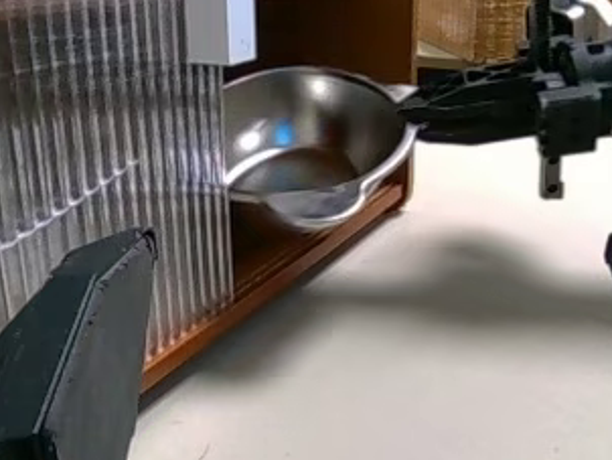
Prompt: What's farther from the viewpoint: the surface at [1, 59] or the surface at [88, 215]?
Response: surface at [88, 215]

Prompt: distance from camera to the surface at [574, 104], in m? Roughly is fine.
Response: 0.39

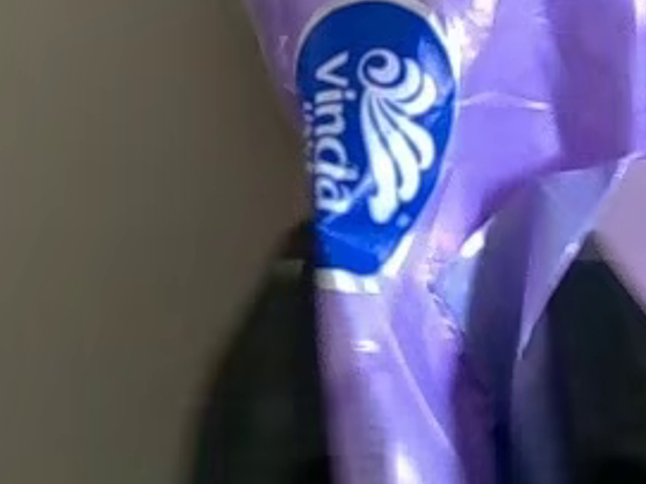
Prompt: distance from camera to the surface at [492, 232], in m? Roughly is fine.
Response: 0.08

